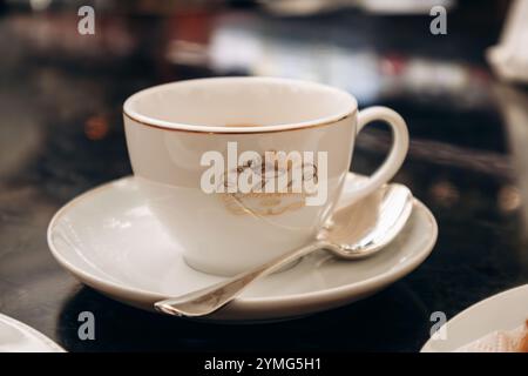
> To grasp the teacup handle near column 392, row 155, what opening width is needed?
1 inch
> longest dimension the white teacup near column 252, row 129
4 inches
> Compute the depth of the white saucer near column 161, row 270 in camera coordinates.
17 inches
